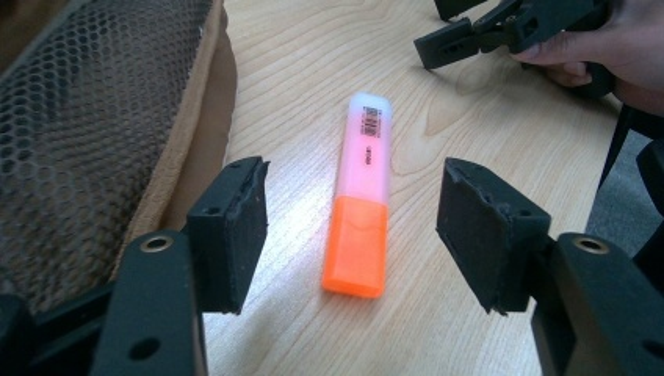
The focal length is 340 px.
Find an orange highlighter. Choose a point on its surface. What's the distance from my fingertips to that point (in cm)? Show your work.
Where the fingertips would meet: at (362, 194), depth ~ 11.2 cm
Orange highlighter: at (353, 268), depth ~ 13.3 cm
Ahead = object depth - fingertip depth = 13.3 - 11.2 = 2.1 cm
Right of the fingertips ~ -0.2 cm
Down from the fingertips ~ 2.9 cm
Distance = sqrt(ahead**2 + right**2 + down**2) = sqrt(2.1**2 + (-0.2)**2 + 2.9**2) = 3.6 cm
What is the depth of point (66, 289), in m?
0.086
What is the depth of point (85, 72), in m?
0.123
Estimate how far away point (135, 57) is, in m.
0.137
